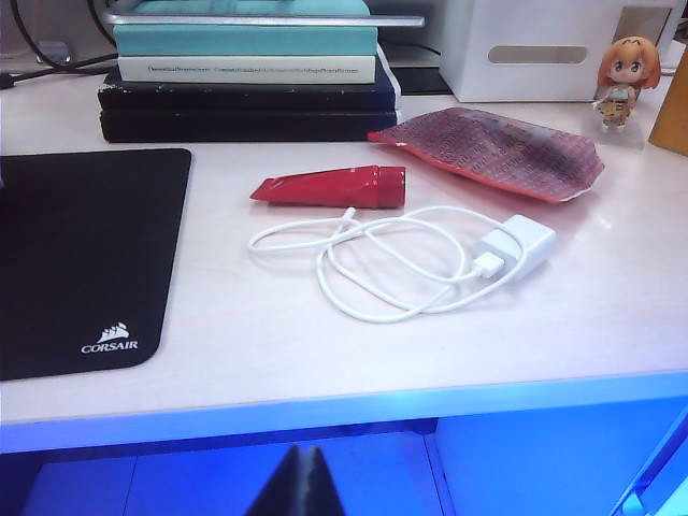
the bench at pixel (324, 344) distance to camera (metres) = 0.280
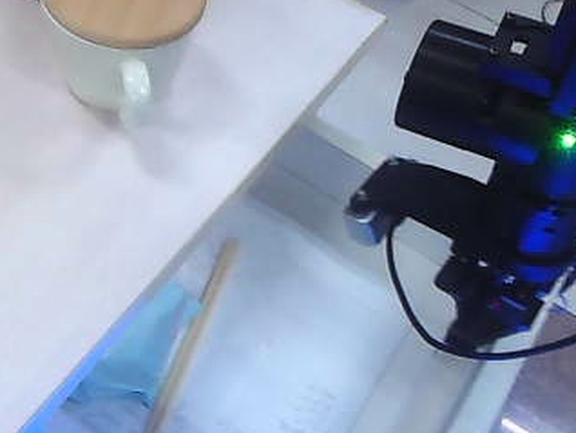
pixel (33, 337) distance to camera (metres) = 0.453
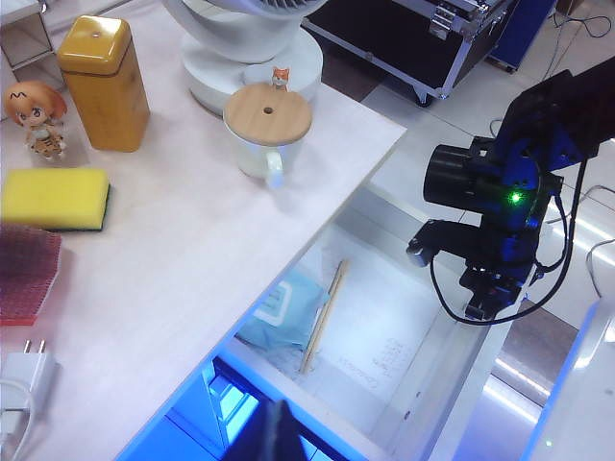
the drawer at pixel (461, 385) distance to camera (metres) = 0.483
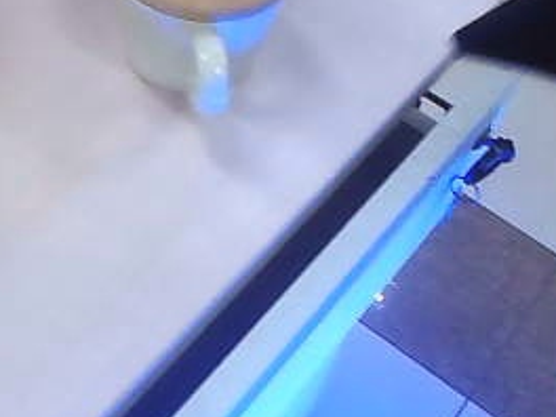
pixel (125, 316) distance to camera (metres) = 0.479
